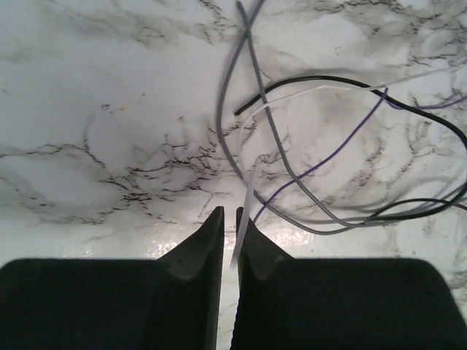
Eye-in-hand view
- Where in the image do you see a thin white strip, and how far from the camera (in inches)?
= 248,186, 7.1 inches
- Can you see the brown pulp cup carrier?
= no
